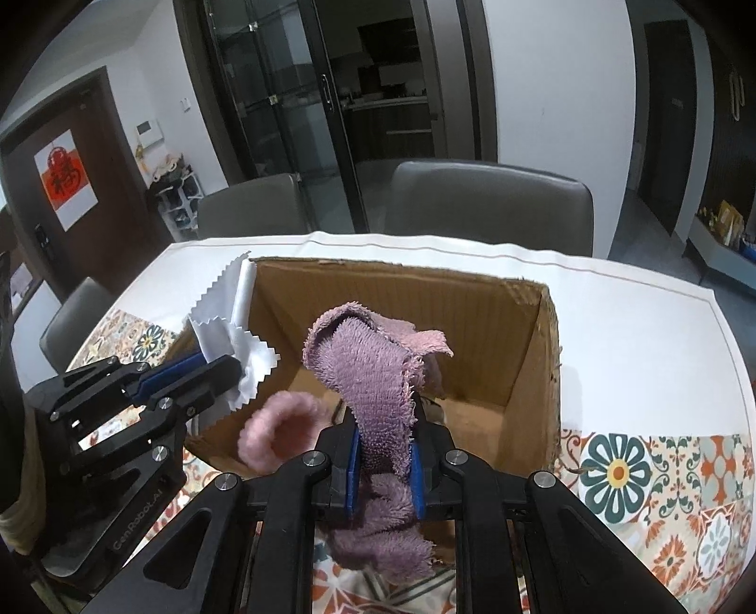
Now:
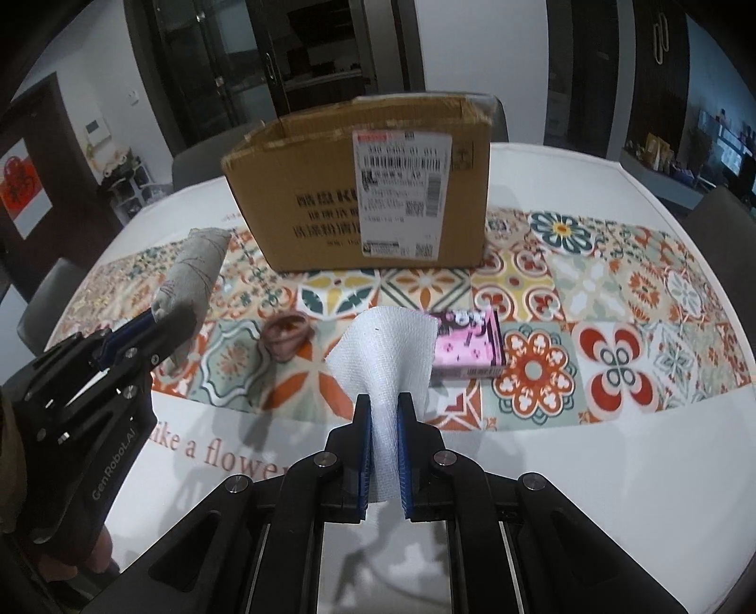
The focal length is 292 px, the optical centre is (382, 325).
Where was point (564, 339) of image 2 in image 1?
out of view
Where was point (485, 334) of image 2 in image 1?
out of view
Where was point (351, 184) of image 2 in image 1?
hidden
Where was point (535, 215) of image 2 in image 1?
[594, 444]
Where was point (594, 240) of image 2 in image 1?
[650, 487]
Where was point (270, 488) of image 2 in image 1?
on the gripper
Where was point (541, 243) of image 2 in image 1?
hidden
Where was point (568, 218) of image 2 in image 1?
[635, 445]
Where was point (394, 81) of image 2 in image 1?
[463, 120]
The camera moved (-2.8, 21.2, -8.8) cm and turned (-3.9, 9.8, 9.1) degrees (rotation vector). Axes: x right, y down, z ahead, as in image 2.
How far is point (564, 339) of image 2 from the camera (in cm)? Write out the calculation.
Match in image 1: out of view, so can't triangulate
Depth ≈ 22.0 cm
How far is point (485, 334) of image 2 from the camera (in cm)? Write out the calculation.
Match in image 1: out of view, so can't triangulate
Depth ≈ 20.4 cm
